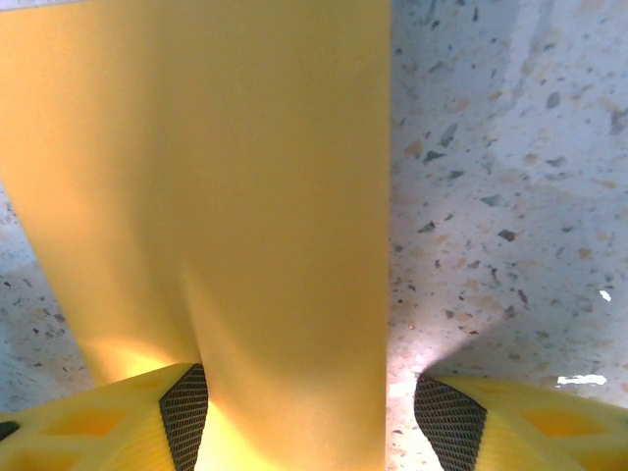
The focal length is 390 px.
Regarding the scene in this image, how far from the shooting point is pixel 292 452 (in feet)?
0.34

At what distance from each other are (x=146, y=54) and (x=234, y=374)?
0.07 meters

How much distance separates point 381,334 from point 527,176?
42 mm

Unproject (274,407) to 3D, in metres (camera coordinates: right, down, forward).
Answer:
(-0.011, 0.043, 0.098)

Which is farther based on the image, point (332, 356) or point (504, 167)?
point (332, 356)

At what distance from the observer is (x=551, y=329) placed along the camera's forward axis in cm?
7.4

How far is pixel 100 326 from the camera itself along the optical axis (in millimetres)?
100

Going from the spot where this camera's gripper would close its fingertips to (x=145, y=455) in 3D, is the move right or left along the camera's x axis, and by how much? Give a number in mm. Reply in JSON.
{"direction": "left", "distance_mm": 30}

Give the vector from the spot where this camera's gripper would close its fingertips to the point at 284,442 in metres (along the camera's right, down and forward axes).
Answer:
(-0.010, 0.020, 0.010)

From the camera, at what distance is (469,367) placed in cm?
8.2

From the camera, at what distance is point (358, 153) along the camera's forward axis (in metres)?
0.07

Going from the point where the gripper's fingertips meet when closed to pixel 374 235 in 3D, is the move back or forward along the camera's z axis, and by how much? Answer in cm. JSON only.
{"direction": "back", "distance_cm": 2.1}

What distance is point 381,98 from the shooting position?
0.202ft

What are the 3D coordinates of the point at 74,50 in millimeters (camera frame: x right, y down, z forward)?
(-44, -34, 69)

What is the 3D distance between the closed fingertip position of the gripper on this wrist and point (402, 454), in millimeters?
31

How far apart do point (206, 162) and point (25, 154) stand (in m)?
0.04

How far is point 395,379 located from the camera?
8.8 centimetres

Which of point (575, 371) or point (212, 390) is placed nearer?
point (575, 371)

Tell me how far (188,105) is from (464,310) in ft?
0.21

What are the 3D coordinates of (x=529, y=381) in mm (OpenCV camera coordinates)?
(46, 30, 81)

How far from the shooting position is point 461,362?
82mm

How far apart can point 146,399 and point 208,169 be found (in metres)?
0.04

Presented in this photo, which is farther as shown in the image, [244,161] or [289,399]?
[289,399]

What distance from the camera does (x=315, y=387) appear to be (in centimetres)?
9.2
